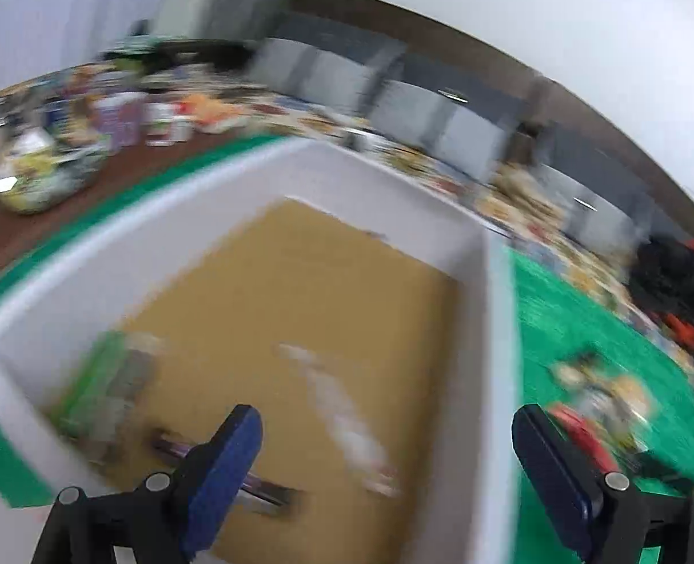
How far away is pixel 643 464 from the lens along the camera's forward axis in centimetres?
29.7

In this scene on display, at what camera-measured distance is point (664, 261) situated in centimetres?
100.1

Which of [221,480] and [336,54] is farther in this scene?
[336,54]

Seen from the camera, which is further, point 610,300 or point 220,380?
point 610,300

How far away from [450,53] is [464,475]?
63.38 inches

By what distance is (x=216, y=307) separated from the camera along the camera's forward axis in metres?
0.33

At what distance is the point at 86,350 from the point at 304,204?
14.69 inches

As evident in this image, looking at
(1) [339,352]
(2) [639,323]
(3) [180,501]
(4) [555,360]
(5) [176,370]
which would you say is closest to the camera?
(3) [180,501]

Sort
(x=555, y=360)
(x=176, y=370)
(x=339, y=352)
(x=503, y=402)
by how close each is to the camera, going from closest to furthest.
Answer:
(x=503, y=402)
(x=176, y=370)
(x=339, y=352)
(x=555, y=360)

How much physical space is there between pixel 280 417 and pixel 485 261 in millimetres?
290

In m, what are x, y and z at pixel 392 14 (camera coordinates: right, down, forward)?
(0.164, -1.233, 1.261)

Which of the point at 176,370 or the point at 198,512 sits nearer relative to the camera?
the point at 198,512

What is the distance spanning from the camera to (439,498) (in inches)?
8.07

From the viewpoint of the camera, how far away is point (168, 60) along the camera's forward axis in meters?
1.10

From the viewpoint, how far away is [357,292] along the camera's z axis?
1.355 feet

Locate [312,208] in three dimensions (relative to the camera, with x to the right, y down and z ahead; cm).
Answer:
(-5.2, -11.1, 52.6)

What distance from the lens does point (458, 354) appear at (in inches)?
13.30

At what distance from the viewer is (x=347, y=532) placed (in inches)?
8.05

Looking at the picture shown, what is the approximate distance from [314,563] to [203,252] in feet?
1.04

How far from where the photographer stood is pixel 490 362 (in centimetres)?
25.3

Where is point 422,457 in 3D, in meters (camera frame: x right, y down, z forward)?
(0.062, 0.149, 0.270)

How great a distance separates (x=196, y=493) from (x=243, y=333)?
0.25 metres

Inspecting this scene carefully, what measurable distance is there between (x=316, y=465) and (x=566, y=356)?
0.44 m
